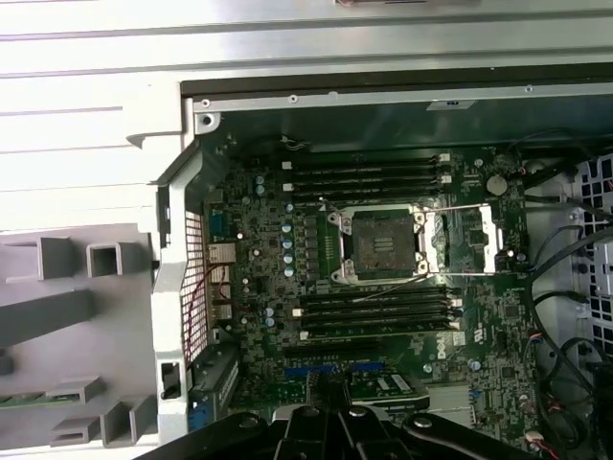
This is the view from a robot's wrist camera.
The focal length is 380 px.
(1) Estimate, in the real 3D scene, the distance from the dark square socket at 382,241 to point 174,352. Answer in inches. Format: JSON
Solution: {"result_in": 8.6}
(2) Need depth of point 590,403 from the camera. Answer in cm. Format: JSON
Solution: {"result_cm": 35.7}
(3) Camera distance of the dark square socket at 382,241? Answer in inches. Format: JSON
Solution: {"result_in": 14.3}
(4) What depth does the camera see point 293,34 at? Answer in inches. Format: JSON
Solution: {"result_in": 15.2}
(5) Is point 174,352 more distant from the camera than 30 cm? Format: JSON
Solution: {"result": false}
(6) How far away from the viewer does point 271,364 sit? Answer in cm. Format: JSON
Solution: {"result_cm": 36.1}
